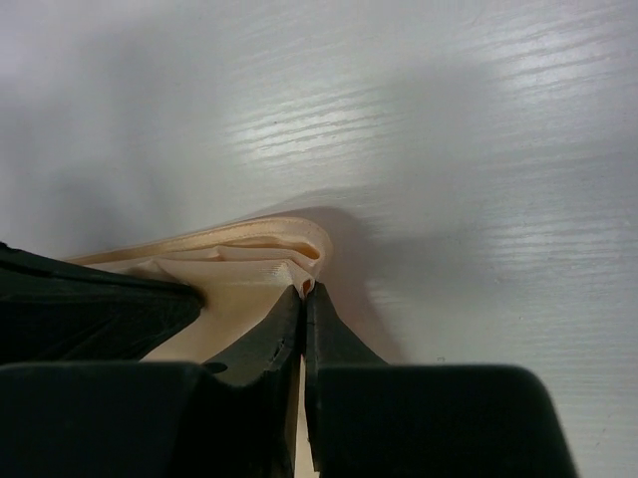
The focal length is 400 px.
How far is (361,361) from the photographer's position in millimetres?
78

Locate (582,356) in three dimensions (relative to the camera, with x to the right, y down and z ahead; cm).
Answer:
(10.1, 4.4, 15.0)

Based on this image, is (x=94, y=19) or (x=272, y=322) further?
(x=94, y=19)

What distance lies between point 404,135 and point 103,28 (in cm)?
14.0

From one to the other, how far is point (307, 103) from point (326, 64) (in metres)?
0.016

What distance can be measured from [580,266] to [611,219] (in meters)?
0.019

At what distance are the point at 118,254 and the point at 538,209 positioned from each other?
20.1 centimetres

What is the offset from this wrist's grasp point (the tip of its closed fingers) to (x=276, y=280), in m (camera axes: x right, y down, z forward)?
(-0.015, -0.002, 0.031)

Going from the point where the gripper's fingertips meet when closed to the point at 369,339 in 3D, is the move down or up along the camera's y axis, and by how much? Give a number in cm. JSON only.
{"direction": "down", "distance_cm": 2.5}

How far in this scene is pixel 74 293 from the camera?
155 mm

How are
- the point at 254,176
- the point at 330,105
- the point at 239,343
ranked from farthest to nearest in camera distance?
the point at 254,176 → the point at 330,105 → the point at 239,343

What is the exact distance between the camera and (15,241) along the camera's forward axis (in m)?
0.236

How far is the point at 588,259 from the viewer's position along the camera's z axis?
0.139 metres

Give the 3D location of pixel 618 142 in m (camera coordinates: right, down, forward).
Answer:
(0.095, -0.032, 0.125)

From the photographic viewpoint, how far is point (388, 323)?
172 mm

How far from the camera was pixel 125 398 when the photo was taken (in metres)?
0.032

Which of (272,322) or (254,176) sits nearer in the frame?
(272,322)

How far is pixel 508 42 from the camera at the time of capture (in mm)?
126

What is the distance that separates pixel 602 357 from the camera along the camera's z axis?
0.148 m

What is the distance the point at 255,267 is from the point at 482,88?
0.380ft

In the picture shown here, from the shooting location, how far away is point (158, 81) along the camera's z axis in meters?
0.171

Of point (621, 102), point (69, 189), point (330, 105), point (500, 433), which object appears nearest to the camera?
point (500, 433)

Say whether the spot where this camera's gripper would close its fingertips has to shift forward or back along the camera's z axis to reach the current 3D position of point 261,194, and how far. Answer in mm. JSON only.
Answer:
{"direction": "forward", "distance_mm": 23}

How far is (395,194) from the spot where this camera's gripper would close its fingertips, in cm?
5.1

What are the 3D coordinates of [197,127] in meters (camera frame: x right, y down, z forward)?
(-0.054, -0.050, 0.172)

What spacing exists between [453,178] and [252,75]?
88mm
